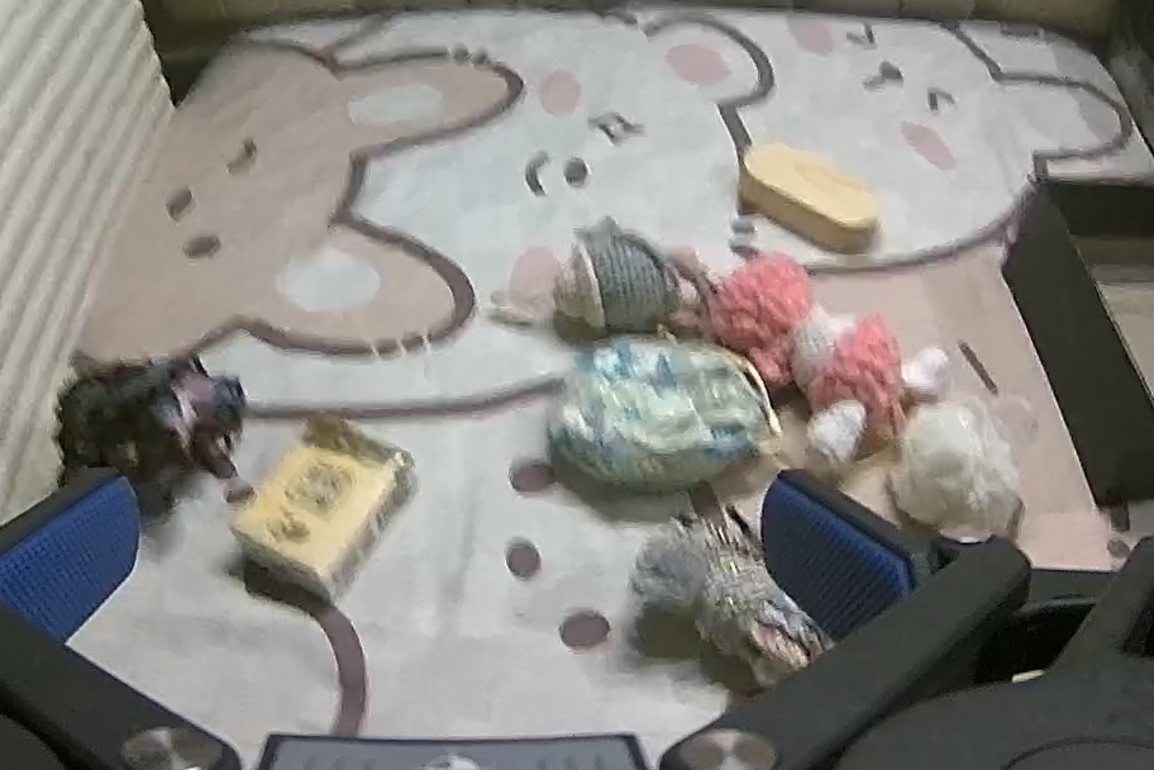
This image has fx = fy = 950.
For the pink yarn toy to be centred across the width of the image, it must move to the left.
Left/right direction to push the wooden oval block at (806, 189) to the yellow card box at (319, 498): left.
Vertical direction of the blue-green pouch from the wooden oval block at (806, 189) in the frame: down
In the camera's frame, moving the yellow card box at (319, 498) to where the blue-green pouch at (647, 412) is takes 14.9 centimeters to the right, 3.6 centimeters up and 1.6 centimeters forward.
